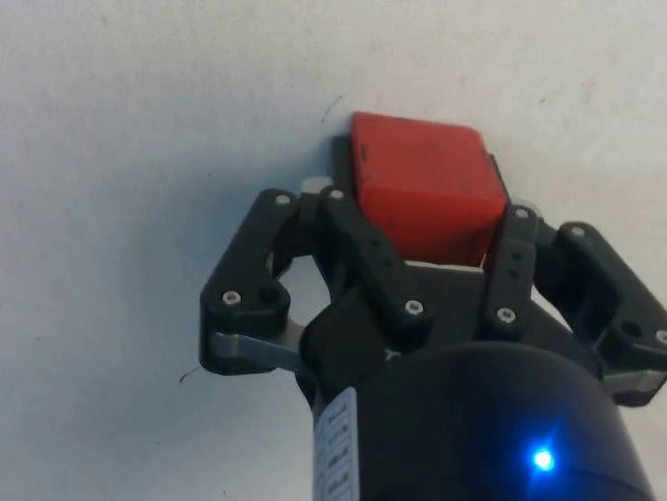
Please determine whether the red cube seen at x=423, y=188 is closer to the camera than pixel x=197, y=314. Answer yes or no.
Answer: yes
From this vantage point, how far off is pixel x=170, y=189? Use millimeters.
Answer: about 262 millimeters
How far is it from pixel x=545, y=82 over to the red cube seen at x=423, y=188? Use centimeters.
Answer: about 7.9 centimeters
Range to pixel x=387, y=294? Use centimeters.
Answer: about 14.9 centimeters
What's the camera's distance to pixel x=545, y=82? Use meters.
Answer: about 0.242 meters
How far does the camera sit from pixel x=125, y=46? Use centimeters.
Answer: about 22.2 centimeters
